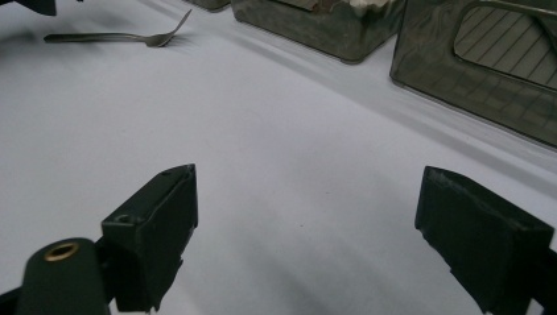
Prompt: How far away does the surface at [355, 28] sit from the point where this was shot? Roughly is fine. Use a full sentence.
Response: The surface at [355, 28] has a depth from the camera of 194 mm.

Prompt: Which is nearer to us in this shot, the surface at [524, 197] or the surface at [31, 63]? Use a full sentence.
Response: Of the surface at [524, 197] and the surface at [31, 63], the camera is closer to the surface at [524, 197].

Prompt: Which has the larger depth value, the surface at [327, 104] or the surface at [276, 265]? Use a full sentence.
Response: For the surface at [327, 104] versus the surface at [276, 265], the deeper object is the surface at [327, 104].

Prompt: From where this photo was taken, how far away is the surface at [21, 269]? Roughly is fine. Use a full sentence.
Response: The range from the camera to the surface at [21, 269] is 143 mm.

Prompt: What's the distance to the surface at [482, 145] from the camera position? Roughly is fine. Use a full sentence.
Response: The estimated depth of the surface at [482, 145] from the camera is 155 mm.

